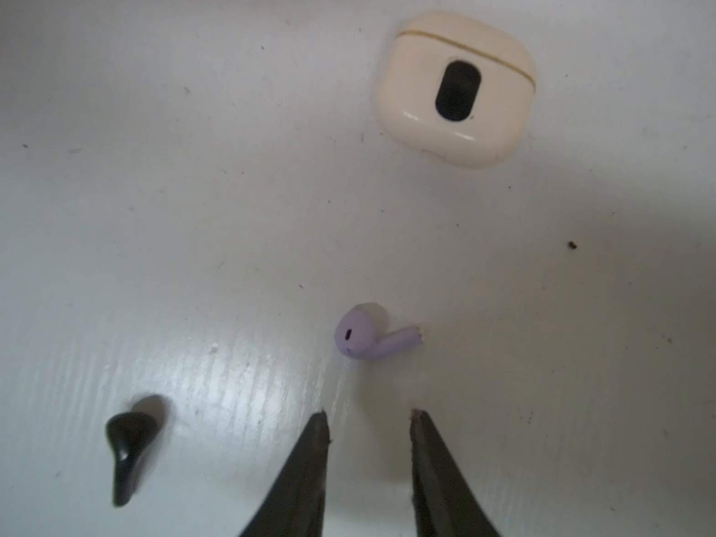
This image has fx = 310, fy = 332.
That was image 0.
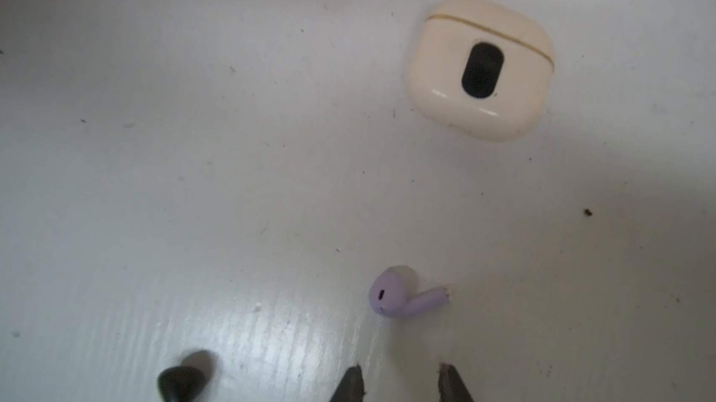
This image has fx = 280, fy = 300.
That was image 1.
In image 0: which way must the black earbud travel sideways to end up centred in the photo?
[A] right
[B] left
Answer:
[A]
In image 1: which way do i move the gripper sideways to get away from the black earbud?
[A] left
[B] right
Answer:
[B]
